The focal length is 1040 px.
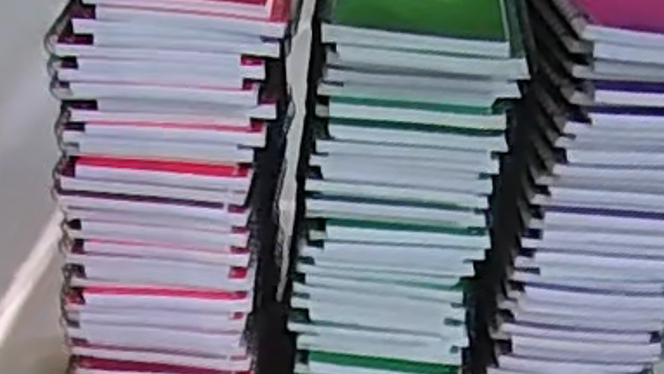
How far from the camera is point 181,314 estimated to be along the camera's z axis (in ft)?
1.738

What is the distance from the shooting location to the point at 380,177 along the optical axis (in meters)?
0.489

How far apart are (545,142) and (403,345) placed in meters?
0.133

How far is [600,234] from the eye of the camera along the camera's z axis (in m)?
0.513

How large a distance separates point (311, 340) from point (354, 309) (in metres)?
0.032

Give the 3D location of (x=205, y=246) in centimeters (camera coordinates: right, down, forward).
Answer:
(-6.2, 2.9, 51.3)

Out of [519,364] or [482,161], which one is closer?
[482,161]

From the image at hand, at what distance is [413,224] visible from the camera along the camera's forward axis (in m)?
0.508

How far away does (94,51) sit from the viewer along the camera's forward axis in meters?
0.460

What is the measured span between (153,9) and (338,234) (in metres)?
0.141

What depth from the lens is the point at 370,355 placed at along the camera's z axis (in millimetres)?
551

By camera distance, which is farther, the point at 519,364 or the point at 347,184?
the point at 519,364

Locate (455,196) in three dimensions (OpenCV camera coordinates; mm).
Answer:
(59, 5, 494)

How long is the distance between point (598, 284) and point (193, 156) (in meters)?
0.217

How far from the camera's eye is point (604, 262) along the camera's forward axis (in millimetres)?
523

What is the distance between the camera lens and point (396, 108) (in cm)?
48.0

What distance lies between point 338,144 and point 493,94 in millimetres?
74

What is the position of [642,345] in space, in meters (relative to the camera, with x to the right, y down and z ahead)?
(0.167, 0.085, 0.552)

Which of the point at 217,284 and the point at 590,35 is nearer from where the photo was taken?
the point at 590,35

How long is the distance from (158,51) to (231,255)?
110mm

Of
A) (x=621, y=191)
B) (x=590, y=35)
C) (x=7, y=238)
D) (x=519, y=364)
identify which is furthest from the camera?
(x=7, y=238)

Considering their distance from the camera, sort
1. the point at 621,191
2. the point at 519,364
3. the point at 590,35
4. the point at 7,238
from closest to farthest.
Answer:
the point at 590,35, the point at 621,191, the point at 519,364, the point at 7,238

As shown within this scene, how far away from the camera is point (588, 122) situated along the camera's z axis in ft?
1.560
